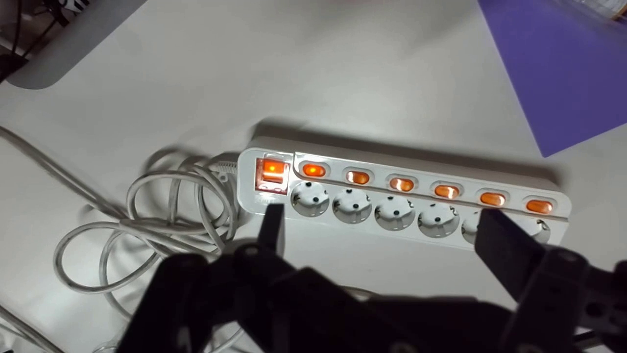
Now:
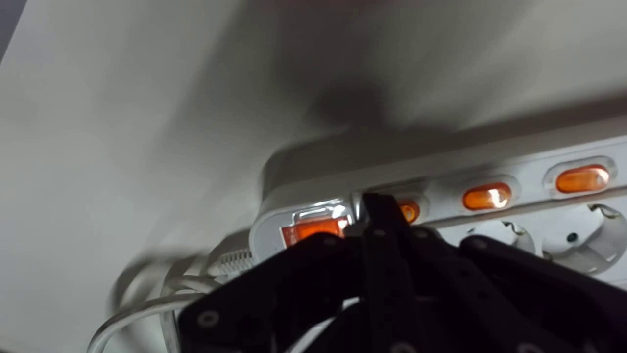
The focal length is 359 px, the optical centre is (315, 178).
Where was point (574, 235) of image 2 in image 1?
[397, 211]
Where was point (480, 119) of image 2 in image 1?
[375, 139]
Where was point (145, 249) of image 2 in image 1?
[175, 143]
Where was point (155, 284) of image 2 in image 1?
[175, 163]
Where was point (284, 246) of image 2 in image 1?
[254, 167]
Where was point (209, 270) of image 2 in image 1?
[210, 167]
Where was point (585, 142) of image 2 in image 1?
[408, 168]
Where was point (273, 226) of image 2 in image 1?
[252, 155]
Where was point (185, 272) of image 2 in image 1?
[195, 163]
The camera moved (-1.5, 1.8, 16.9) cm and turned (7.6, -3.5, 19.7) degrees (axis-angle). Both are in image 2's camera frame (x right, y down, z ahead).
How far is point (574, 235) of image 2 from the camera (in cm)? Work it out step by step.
Same point in image 1: (397, 211)
Lens distortion: small
Corrected for the turn = (397, 211) rotated by (-7.6, 3.5, -19.7) degrees = (436, 225)
Shift in x = 436 - 574 = -138 px
Pixels from centre = 436 - 315 = 121 px
Depth = (focal length × move right - pixels from centre × move ahead) / shift = (359 × (-1.5) - 121 × 16.9) / (-138) = (-538.5 - 2044.9) / (-138) = -2583.4 / (-138) = 18.7 cm
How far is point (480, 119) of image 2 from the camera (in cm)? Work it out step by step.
Same point in image 1: (375, 139)
Lens distortion: small
Corrected for the turn = (375, 139) rotated by (-7.6, 3.5, -19.7) degrees = (388, 164)
Shift in x = 388 - 480 = -92 px
Pixels from centre = 388 - 315 = 73 px
Depth = (focal length × move right - pixels from centre × move ahead) / shift = (359 × (-1.5) - 73 × 16.9) / (-92) = (-538.5 - 1233.7) / (-92) = -1772.2 / (-92) = 19.3 cm
